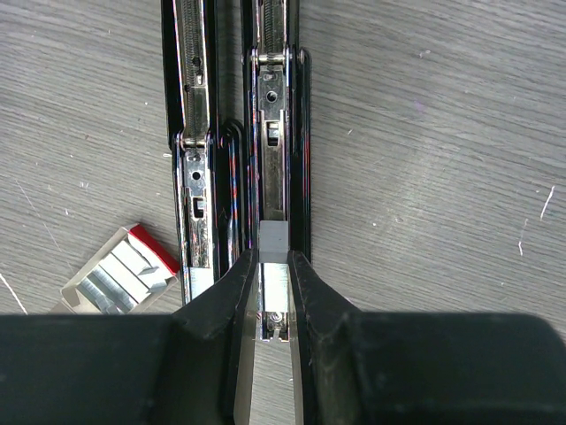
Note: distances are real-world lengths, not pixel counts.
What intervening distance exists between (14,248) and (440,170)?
261 millimetres

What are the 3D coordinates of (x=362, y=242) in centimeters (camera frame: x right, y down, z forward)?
(4.6, 1.4, 19.3)

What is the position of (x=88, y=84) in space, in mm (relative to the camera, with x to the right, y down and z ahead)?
(-100, -70, 182)

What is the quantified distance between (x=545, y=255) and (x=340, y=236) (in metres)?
0.109

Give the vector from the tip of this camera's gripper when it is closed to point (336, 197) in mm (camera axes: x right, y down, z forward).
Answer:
(33, -28, 37)

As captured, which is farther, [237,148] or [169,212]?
[169,212]

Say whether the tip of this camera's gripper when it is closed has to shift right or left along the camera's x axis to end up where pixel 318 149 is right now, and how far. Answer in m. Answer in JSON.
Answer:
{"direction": "right", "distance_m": 0.023}

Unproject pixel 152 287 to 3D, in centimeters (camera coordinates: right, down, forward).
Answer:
(-7.6, 4.3, 21.1)

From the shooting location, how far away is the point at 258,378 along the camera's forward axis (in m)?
0.233

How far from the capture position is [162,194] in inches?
7.77

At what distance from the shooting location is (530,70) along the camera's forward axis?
6.16 inches

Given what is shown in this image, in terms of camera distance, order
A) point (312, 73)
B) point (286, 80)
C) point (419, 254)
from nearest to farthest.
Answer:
1. point (286, 80)
2. point (312, 73)
3. point (419, 254)

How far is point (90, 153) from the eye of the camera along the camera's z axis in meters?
0.195

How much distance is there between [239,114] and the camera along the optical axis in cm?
17.8

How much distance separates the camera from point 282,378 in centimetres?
23.1

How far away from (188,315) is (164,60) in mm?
117

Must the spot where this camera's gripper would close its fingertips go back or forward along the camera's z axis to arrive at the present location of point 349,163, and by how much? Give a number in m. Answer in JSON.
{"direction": "forward", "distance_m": 0.030}

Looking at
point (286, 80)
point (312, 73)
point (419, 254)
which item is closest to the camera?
point (286, 80)

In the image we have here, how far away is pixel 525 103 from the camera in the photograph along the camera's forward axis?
0.528ft

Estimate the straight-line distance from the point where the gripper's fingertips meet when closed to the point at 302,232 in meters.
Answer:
0.026

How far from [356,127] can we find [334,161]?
20 millimetres

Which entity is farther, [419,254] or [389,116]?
[419,254]

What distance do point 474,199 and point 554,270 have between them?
0.201ft

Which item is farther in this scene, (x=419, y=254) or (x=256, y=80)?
(x=419, y=254)

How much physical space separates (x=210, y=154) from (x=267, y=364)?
0.146 m

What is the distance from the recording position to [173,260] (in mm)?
207

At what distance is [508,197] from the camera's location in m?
0.176
